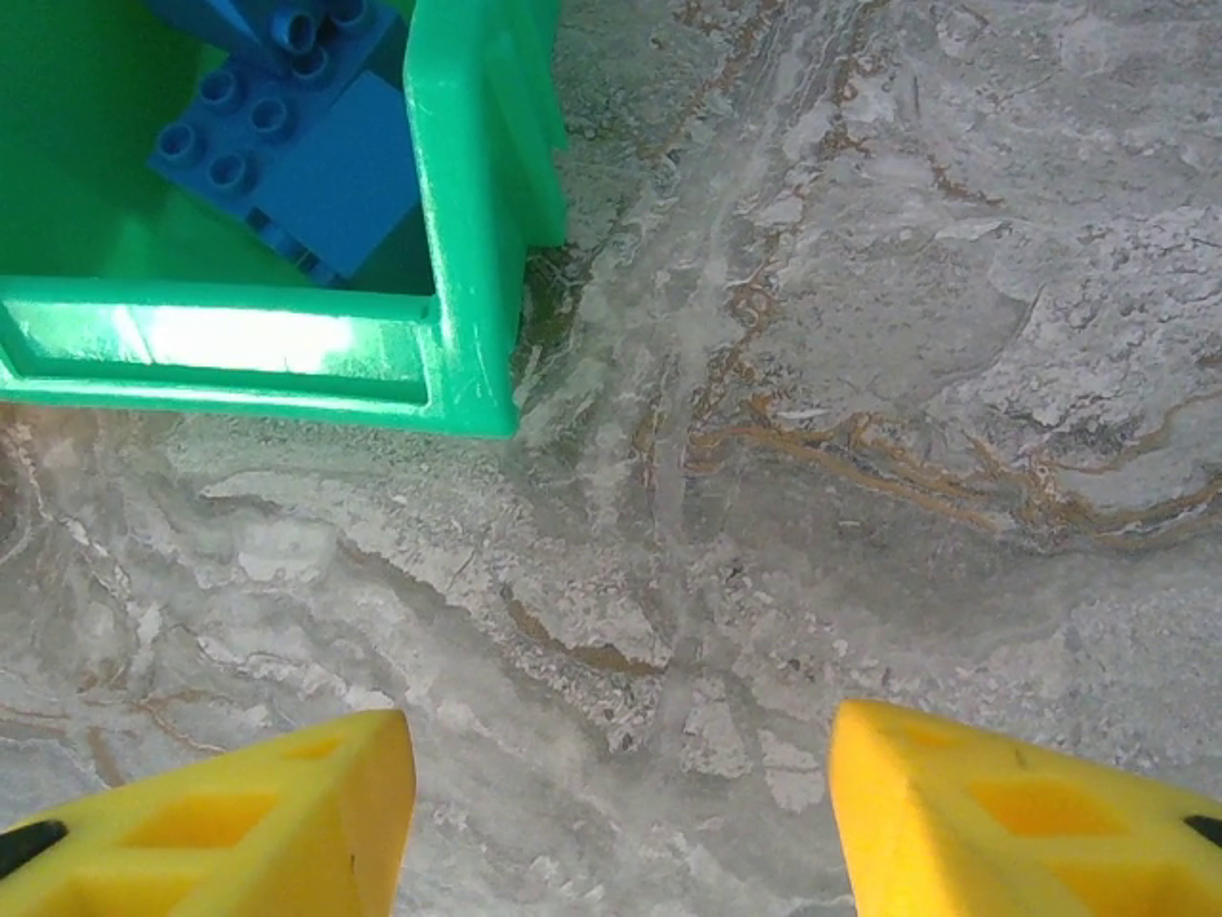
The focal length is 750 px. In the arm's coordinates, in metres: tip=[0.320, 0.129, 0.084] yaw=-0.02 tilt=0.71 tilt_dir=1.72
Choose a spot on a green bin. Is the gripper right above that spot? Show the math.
Green bin: at (468, 230)
Where the gripper would land: (667, 705)
Offset right in the image ~ -0.024 m
Offset up in the image ~ 0.076 m
Image right, in the arm's axes = (cos(yaw), sin(yaw)) = (cos(-0.02), sin(-0.02)) = (1.000, -0.020)
Image up, in the arm's axes = (-sin(yaw), cos(yaw)) = (0.020, 1.000)
Move = offset right * image right + offset up * image up = -0.024 * (1.000, -0.020) + 0.076 * (0.020, 1.000) = (-0.022, 0.076) m
Goal = tip + move = (0.320, 0.129) + (-0.022, 0.076) = (0.298, 0.205) m
Length of the move = sqrt((-0.022)**2 + 0.076**2) = 0.079 m
Lined up (within 0.02 m)? 0.079 >= 0.02, so no
